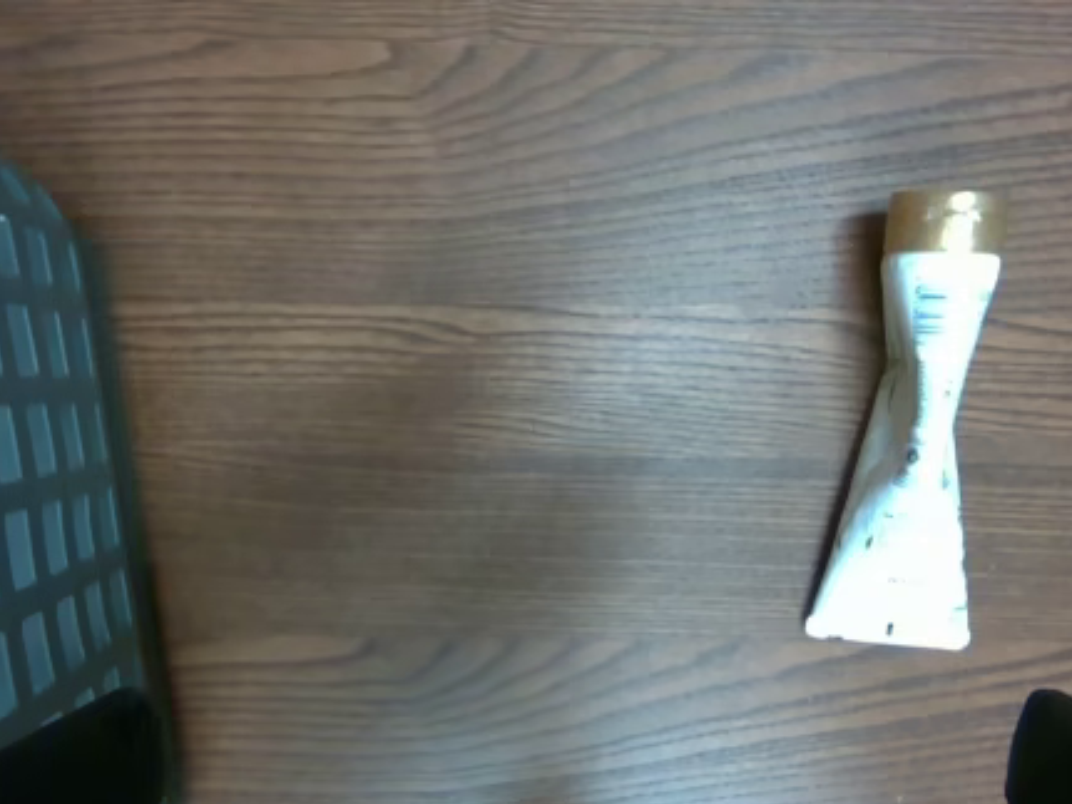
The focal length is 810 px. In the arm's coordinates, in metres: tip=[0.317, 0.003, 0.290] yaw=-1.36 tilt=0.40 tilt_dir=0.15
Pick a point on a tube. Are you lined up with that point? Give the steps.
Tube: pixel (894, 588)
Spot straight below the gripper: (554, 482)
Offset right in the image ≈ 0.158 m
Offset up in the image ≈ -0.044 m
Image right, in the arm's axes = (cos(yaw), sin(yaw)) = (cos(-1.36), sin(-1.36)) = (0.209, -0.978)
Image up, in the arm's axes = (-sin(yaw), cos(yaw)) = (0.978, 0.209)
Move = offset right · image right + offset up · image up = 0.158 · (0.209, -0.978) + (-0.044) · (0.978, 0.209) = (-0.010, -0.164) m
New position = tip + move = (0.317, 0.003) + (-0.010, -0.164) = (0.307, -0.161) m
Length of the move = √((-0.010)² + (-0.164)²) = 0.164 m
Lined up (within 0.02 m)? 0.164 ≥ 0.02, so no
